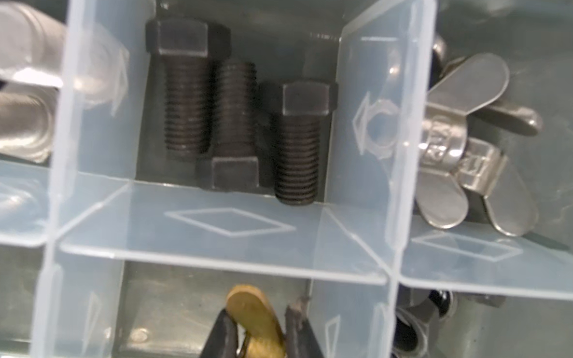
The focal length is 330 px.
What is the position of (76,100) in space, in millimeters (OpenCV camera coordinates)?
(-42, -15, 60)

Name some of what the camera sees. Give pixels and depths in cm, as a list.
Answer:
- black nuts (415,333): 12.3 cm
- brass wing nut (261,343): 9.5 cm
- divider (225,248): 7.5 cm
- black screws (225,118): 10.3 cm

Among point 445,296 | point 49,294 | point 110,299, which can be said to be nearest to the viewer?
point 49,294

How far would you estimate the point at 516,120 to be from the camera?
0.370 feet

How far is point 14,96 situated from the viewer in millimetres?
85

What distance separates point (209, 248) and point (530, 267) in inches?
3.44

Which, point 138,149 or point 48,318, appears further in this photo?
point 138,149

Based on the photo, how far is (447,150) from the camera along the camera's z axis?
0.11 metres

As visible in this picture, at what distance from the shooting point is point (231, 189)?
0.10 m

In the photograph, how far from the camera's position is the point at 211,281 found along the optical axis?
0.13 m

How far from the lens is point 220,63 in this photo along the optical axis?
0.10 meters

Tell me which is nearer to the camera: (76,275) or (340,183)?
(76,275)

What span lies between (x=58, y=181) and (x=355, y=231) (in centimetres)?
7.4

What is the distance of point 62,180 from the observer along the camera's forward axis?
61 millimetres

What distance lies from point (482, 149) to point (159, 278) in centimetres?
12.3

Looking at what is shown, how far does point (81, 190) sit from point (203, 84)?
48 millimetres

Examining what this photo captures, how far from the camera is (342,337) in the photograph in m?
0.10

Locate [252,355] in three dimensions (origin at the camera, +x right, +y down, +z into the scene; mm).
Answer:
(-10, 44, 94)
